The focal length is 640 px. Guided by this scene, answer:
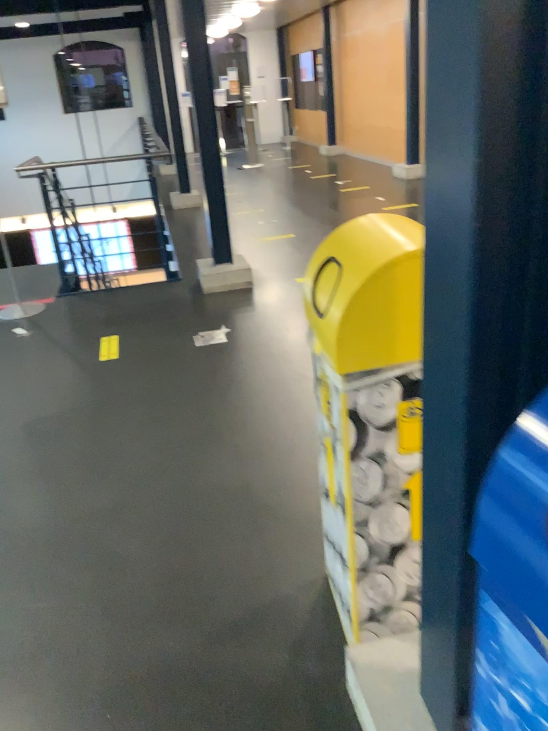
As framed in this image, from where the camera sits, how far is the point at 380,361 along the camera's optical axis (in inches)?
50.5

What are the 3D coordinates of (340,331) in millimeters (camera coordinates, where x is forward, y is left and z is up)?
(1412, -148, 75)

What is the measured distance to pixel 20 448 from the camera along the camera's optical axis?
2837mm

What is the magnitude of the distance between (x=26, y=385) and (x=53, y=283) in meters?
1.61

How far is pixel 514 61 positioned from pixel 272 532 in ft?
5.45

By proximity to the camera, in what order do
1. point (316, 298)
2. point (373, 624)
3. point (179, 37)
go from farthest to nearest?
point (179, 37) → point (373, 624) → point (316, 298)

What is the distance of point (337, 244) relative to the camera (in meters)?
1.53

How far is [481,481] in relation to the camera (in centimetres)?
83

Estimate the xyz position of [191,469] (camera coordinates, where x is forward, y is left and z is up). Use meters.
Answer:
(2.58, 0.33, -0.42)

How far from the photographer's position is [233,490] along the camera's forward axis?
2.42 m

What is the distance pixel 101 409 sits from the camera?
10.3 feet

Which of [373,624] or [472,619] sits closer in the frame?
[472,619]

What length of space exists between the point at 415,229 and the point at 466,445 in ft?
1.51

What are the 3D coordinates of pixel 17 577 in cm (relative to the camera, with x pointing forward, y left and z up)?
(206, 83, -68)

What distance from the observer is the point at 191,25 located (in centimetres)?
438

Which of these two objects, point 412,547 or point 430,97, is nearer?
point 430,97

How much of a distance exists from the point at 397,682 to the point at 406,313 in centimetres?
84

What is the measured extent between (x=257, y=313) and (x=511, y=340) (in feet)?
11.1

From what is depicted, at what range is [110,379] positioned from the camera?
3462mm

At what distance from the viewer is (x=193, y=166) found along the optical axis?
183 inches

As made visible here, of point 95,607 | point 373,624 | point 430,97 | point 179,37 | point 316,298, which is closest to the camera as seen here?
point 430,97

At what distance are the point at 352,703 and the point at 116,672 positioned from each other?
0.62m
